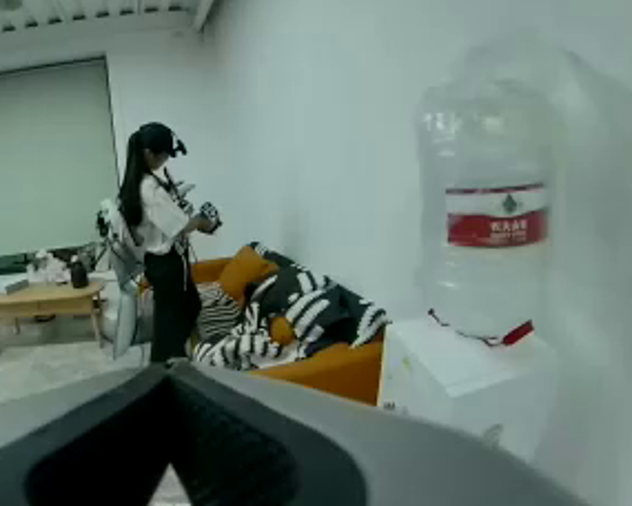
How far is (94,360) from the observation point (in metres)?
2.039

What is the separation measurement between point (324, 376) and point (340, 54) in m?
1.265

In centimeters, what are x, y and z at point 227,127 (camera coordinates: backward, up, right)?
(-293.4, 116.7, -76.5)

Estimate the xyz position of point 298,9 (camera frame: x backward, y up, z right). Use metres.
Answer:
(-1.495, 1.204, 0.005)

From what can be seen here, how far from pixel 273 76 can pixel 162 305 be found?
4.916ft

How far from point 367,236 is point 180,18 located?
9.579 ft

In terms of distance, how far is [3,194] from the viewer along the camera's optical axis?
7.535 feet

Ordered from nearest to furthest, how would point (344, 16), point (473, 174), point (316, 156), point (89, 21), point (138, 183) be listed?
point (473, 174) < point (344, 16) < point (138, 183) < point (316, 156) < point (89, 21)

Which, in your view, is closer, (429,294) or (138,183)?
(429,294)

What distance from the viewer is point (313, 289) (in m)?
1.569

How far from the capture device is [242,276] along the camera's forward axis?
2.332 metres

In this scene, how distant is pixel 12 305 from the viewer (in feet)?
5.949

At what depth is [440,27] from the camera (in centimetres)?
91.6

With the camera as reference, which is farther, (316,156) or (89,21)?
(89,21)

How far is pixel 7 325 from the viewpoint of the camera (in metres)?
2.303

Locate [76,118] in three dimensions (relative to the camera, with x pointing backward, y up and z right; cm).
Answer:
(-254.3, 133.8, -227.9)

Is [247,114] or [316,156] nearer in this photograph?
[316,156]

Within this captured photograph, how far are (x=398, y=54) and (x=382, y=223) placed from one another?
609 millimetres

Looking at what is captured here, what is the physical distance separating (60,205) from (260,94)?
7.550ft

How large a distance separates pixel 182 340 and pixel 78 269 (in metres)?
1.254

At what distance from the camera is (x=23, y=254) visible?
252.1 cm

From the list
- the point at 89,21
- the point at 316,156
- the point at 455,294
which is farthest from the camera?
the point at 89,21

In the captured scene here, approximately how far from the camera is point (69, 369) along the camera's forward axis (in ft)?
6.148
